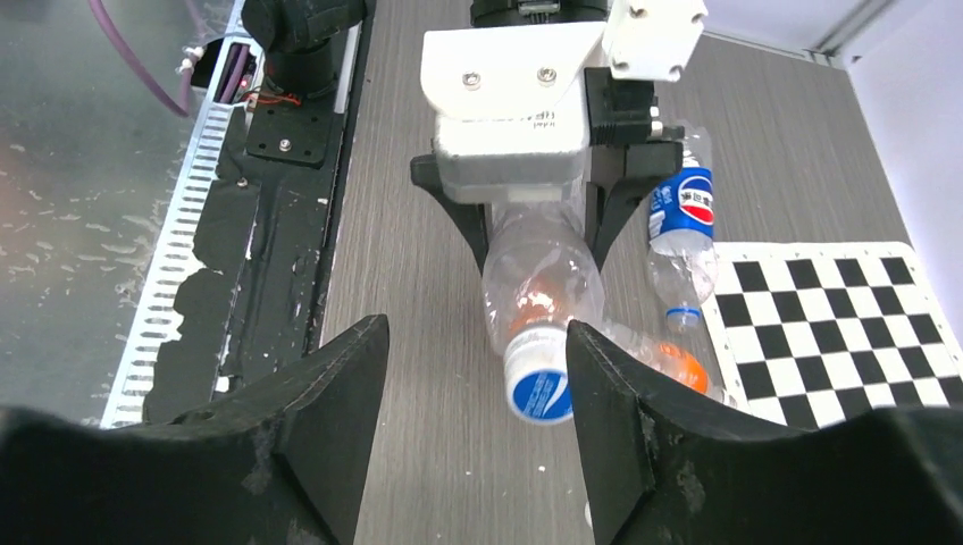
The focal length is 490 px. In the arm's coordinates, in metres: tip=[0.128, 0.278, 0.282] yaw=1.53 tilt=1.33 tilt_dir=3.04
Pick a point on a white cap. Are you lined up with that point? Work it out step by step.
White cap: pixel (536, 371)
Where the gripper would land, going straight down: (393, 437)
Offset right in the image ≈ 0.028 m
Offset up in the image ≈ -0.006 m (as if seen from straight overhead; perspective puts the point's pixel above the landing spot)
Image right, in the arm's axes = (cos(yaw), sin(yaw)) = (cos(1.53), sin(1.53)) = (0.041, 0.999)
Image up, in the arm's axes = (-sin(yaw), cos(yaw)) = (-0.999, 0.041)
Move = offset right · image right + offset up · image up = 0.028 · (0.041, 0.999) + (-0.006) · (-0.999, 0.041) = (0.007, 0.028) m
Target = tip + move = (0.128, 0.278) + (0.007, 0.028) = (0.135, 0.306) m
Length of the move = √(0.007² + 0.028²) = 0.029 m
Lined up (within 0.02 m)? 0.029 ≥ 0.02, so no
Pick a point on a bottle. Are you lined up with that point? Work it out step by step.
Bottle: pixel (684, 266)
Where the gripper would land, going straight down: (393, 437)
Offset right in the image ≈ 0.258 m
Offset up in the image ≈ 0.159 m
Image right, in the arm's axes = (cos(yaw), sin(yaw)) = (cos(1.53), sin(1.53)) = (0.041, 0.999)
Image up, in the arm's axes = (-sin(yaw), cos(yaw)) = (-0.999, 0.041)
Move = offset right · image right + offset up · image up = 0.258 · (0.041, 0.999) + 0.159 · (-0.999, 0.041) = (-0.148, 0.264) m
Target = tip + move = (0.128, 0.278) + (-0.148, 0.264) = (-0.020, 0.542) m
Length of the move = √((-0.148)² + 0.264²) = 0.303 m
Lined up (within 0.02 m)? 0.303 ≥ 0.02, so no
